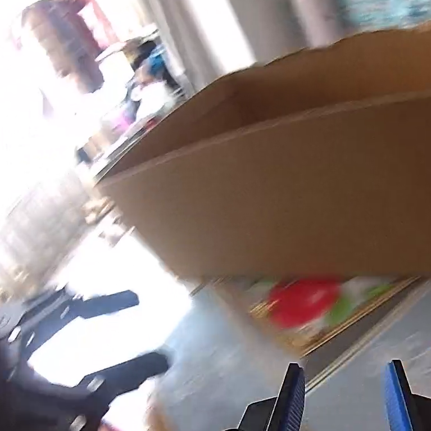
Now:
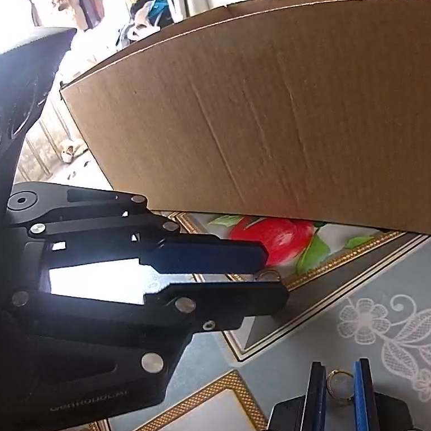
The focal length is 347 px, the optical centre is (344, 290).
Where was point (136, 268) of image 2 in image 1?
[190, 332]
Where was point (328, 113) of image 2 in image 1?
[335, 196]
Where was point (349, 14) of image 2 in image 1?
[336, 118]
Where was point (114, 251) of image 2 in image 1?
moved
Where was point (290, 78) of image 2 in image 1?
[298, 172]
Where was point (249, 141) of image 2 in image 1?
[274, 222]
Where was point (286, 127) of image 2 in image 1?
[302, 209]
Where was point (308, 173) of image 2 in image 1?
[326, 242]
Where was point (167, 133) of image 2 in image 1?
[200, 218]
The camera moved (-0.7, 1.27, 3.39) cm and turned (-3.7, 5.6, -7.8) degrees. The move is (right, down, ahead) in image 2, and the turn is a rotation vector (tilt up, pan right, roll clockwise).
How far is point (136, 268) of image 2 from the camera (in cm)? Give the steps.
Same point in image 1: (190, 332)
Lens distortion: too large to triangulate
Depth by eye: about 18.3 cm
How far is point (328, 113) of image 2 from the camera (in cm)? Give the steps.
Same point in image 1: (335, 196)
Lens distortion: too large to triangulate
Depth by eye: about 12.2 cm
